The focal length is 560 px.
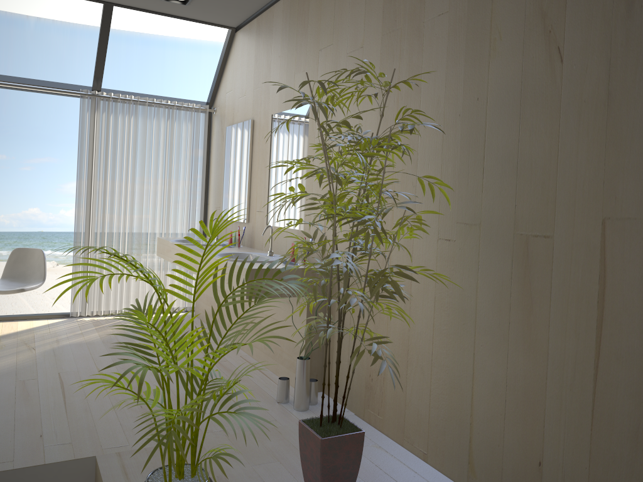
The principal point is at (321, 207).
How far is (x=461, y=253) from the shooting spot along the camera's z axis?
7.92ft

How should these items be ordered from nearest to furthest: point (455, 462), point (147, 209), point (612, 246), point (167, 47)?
1. point (612, 246)
2. point (455, 462)
3. point (147, 209)
4. point (167, 47)

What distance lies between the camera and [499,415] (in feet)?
7.19

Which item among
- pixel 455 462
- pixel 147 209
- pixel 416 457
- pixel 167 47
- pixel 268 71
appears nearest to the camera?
pixel 455 462

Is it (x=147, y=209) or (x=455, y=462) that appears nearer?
(x=455, y=462)

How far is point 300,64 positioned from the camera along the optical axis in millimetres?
3916

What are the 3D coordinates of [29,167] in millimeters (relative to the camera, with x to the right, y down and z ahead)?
(-7381, -1021, 14036)

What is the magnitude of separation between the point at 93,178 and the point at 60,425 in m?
2.84

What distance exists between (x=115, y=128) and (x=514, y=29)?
13.2 ft

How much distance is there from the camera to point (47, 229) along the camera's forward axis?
46.7 ft

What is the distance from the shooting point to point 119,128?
5237 mm

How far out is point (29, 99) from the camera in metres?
14.0

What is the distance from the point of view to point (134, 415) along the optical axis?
9.64ft

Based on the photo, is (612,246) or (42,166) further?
(42,166)

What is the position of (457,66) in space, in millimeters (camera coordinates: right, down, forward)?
(608, -630, 2487)

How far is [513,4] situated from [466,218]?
0.89m

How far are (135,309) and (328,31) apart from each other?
7.32 feet

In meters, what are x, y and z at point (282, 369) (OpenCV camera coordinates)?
(-0.26, 1.07, 3.66)

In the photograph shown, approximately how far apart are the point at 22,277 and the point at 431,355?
3.69 meters

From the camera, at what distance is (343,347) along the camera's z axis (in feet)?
10.7

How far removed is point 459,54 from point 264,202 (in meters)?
2.30

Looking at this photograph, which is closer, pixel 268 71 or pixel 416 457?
pixel 416 457

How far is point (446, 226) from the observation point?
2506 mm
